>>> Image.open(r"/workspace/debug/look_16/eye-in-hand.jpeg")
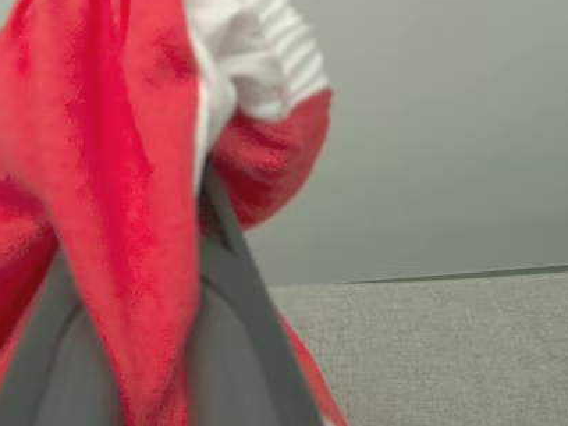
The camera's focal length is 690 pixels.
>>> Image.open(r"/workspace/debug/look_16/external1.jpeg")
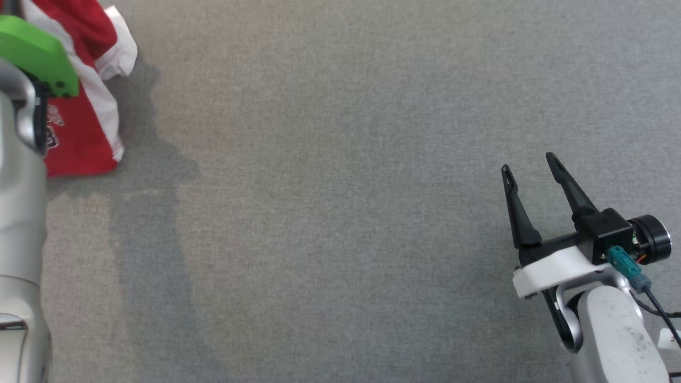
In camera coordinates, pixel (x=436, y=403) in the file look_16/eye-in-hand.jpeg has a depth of 30.9 centimeters.
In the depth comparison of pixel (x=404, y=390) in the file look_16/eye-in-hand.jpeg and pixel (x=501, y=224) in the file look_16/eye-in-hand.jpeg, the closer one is pixel (x=404, y=390) in the file look_16/eye-in-hand.jpeg.
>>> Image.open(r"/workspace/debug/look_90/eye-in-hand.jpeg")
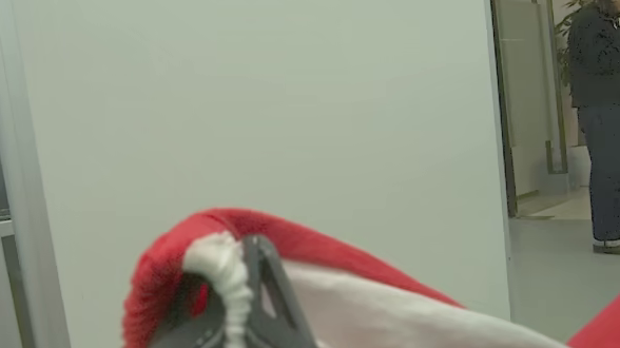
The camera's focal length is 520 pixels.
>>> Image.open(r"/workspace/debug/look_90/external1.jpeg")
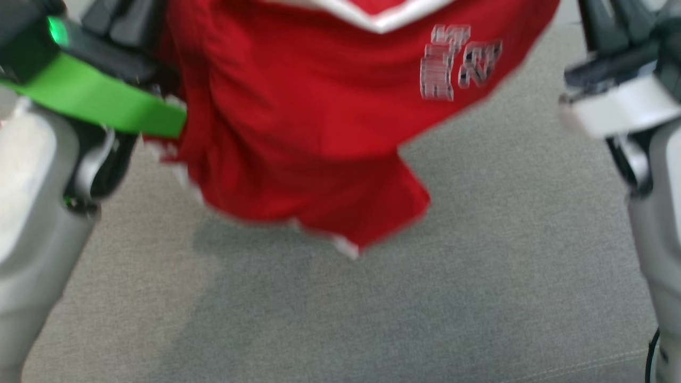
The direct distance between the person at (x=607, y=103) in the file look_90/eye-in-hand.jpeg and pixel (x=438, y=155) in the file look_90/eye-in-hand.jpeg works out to 237.0 centimeters.
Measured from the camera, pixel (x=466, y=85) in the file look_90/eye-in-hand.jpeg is 107.8 centimeters away.
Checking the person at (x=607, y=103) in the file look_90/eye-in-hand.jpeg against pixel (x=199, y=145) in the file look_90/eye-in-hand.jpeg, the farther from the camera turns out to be the person at (x=607, y=103) in the file look_90/eye-in-hand.jpeg.
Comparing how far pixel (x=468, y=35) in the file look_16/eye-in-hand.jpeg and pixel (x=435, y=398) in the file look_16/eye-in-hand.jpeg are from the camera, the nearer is pixel (x=435, y=398) in the file look_16/eye-in-hand.jpeg.
